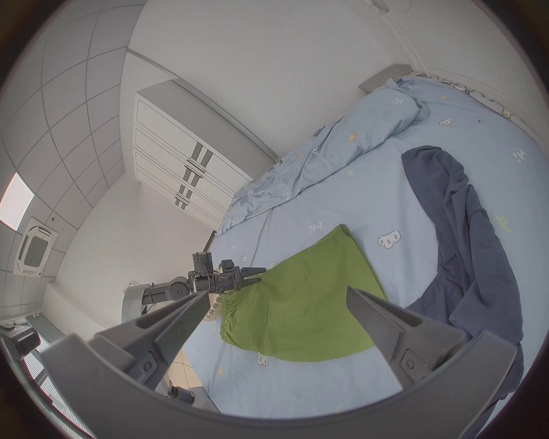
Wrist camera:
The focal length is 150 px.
Length of the straight line joining point (356, 299) and point (198, 187) (meters)? Leave out the unit.
1.97
Length of the straight line joining point (220, 172) and point (178, 110) (meters)? Leave out the unit.
0.76
Length of the straight line joining point (167, 240) and point (202, 116) (meters)? Leave out the unit.
2.79
depth of point (198, 187)
[meters] Leave out the unit.
1.72
Say which is more distant from the camera: point (178, 110) or point (167, 240).
point (167, 240)
Depth reading at point (202, 116) (meters)? Leave out the unit.
1.22
